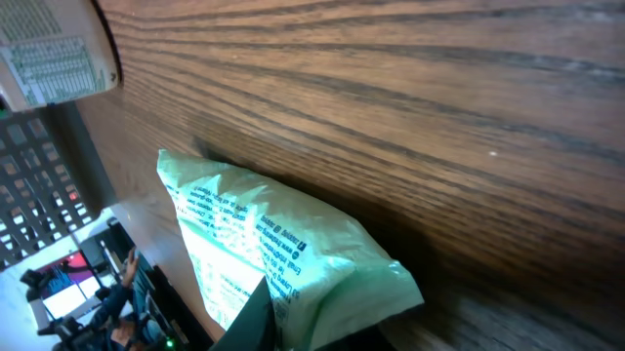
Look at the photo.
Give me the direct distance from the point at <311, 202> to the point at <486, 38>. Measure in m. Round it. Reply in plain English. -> Straight-line distance, the point at <311, 202> to the point at <486, 38>: 0.06 meters.
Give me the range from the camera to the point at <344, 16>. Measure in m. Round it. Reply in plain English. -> The picture puts the point at <344, 16> at a depth of 0.06 meters.
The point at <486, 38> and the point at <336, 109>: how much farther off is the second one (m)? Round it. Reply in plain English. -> The range offset of the point at <336, 109> beyond the point at <486, 38> is 0.03 meters.
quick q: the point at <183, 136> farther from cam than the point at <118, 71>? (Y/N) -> N.
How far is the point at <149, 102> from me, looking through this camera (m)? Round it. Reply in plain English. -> As far as I can tell, the point at <149, 102> is 0.18 meters from the camera.
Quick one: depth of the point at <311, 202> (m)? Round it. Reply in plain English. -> The point at <311, 202> appears at a camera distance of 0.09 meters.
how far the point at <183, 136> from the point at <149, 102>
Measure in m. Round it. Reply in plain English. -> Straight-line distance, the point at <183, 136> to the point at <149, 102>: 0.04 meters.
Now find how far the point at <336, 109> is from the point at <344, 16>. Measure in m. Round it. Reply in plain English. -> The actual distance between the point at <344, 16> and the point at <336, 109> is close to 0.02 meters.
